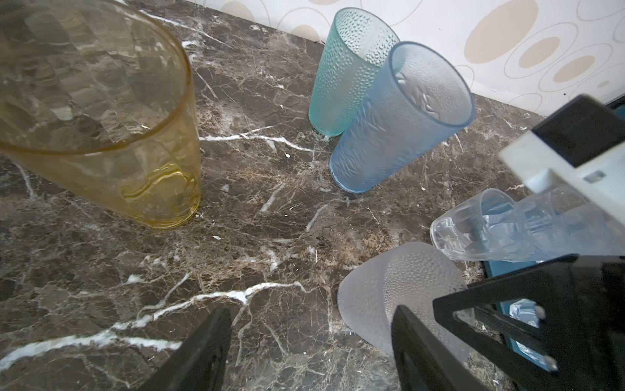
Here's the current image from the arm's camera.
[request] Tell me whether the teal tumbler at pixel (361,38) is left or right of the end effector.
[reply] Right, that's it.
[request] Please report the up or down distance, in the wrist camera image, between the gripper's pointing line and the teal tumbler at pixel (361,38).
[reply] Roughly 124 mm up.
